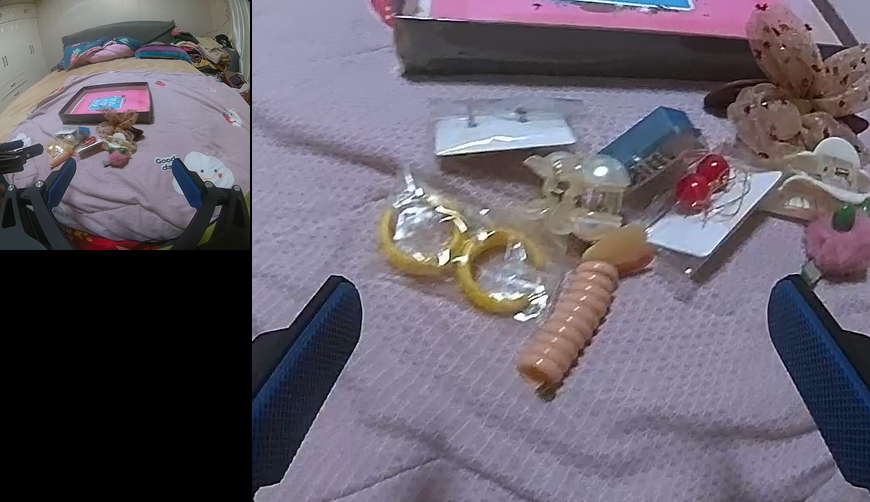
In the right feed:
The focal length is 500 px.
Question: Is the spot at pixel (772,227) nearer to the point the photo was taken from than the spot at pixel (277,317)? Answer yes or no.
Answer: No

Question: Compute the norm of the vector from the spot at pixel (440,239) to the spot at pixel (454,54). Round it.
Answer: 11 centimetres

Question: Find the depth of the spot at pixel (541,77). Round it.
Answer: 27 centimetres

Question: From the camera, how far is the spot at pixel (440,239)? Round it.
Answer: 22 centimetres

Question: What's the z-distance of the spot at pixel (517,154) from the camera? Round it.
Answer: 24 centimetres

